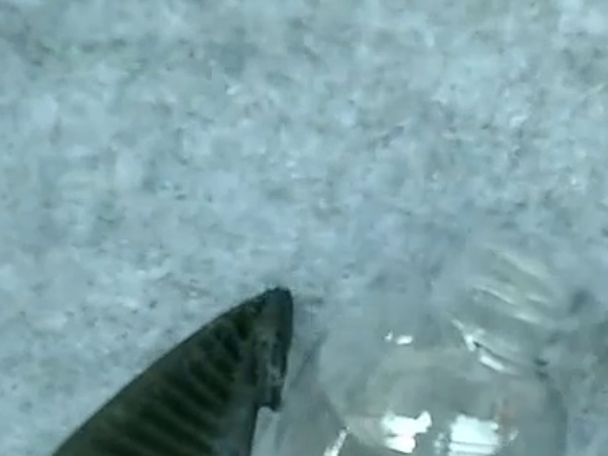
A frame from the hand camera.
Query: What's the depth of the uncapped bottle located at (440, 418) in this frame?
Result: Around 12.2 centimetres.
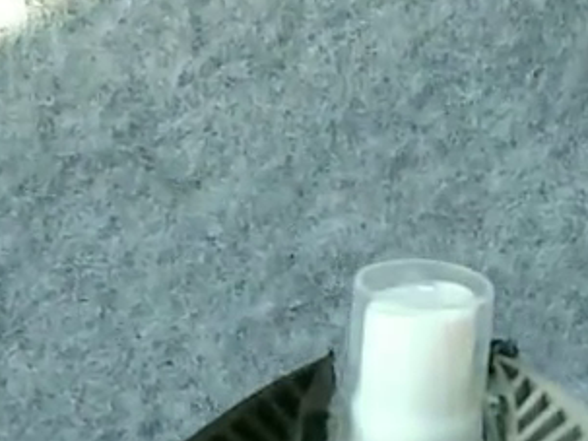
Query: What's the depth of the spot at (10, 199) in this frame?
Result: Around 23.1 centimetres.
